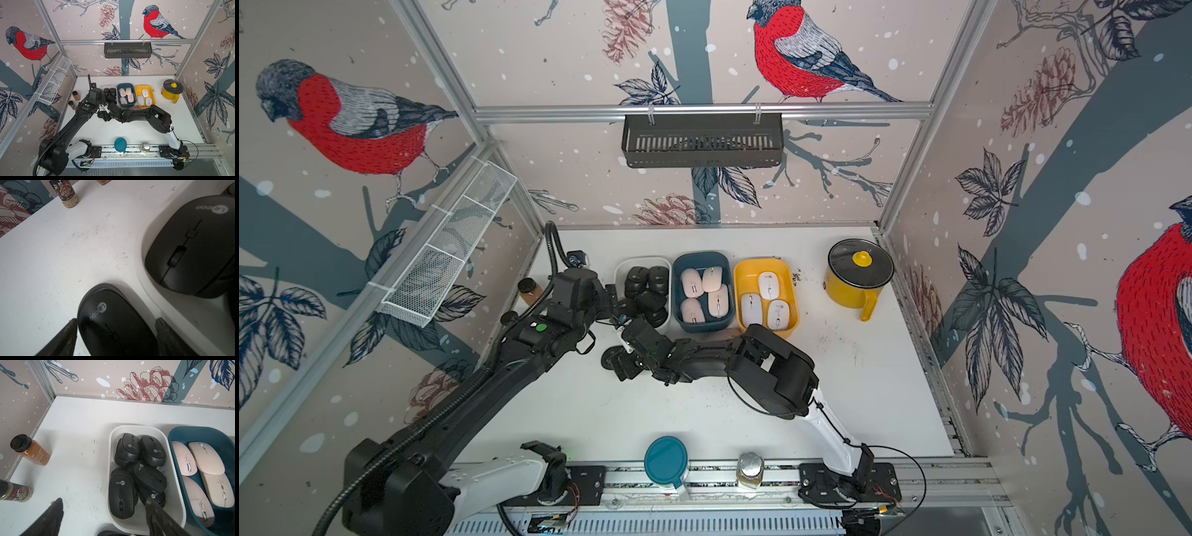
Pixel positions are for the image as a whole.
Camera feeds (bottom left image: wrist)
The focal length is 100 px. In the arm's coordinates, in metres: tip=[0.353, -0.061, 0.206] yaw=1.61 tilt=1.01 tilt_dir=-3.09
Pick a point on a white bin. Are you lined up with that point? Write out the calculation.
White bin: pixel (109, 445)
Where the gripper would land if lowered straight down: (104, 506)
Gap right in the image ≈ 0.016 m
Gap up in the image ≈ 0.134 m
Image right, in the arm's axes = (cos(yaw), sin(yaw)) = (cos(1.61), sin(1.61)) = (-0.039, 0.999)
Image up, in the arm's axes = (-sin(yaw), cos(yaw)) = (-0.999, -0.039)
Move = gap right · image right + gap up · image up = 0.016 · (-0.039, 0.999) + 0.134 · (-0.999, -0.039) = (-0.134, 0.011) m
Goal = tip + move = (0.353, -0.061) + (-0.134, 0.011) = (0.219, -0.050) m
Distance to move = √((-0.134)² + 0.011²) = 0.134 m
Lined up (within 0.02 m)? 0.134 ≥ 0.02, so no
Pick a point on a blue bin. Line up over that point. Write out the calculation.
Blue bin: pixel (176, 433)
Where the gripper would land if lowered straight down: (104, 506)
Gap right in the image ≈ 0.223 m
Gap up in the image ≈ 0.181 m
Image right, in the arm's axes = (cos(yaw), sin(yaw)) = (cos(1.61), sin(1.61)) = (-0.039, 0.999)
Image up, in the arm's axes = (-sin(yaw), cos(yaw)) = (-0.999, -0.039)
Move = gap right · image right + gap up · image up = 0.223 · (-0.039, 0.999) + 0.181 · (-0.999, -0.039) = (-0.190, 0.216) m
Goal = tip + move = (0.353, -0.061) + (-0.190, 0.216) = (0.163, 0.155) m
Distance to move = √((-0.190)² + 0.216²) = 0.288 m
Lined up to begin with (within 0.02 m)? 0.288 ≥ 0.02, so no
